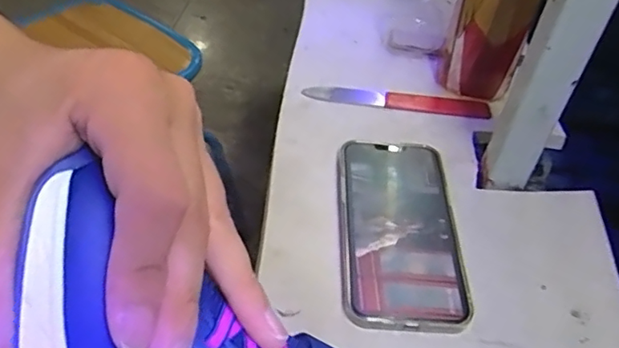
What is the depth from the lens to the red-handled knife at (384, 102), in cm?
51.1
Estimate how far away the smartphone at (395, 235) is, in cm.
40.5
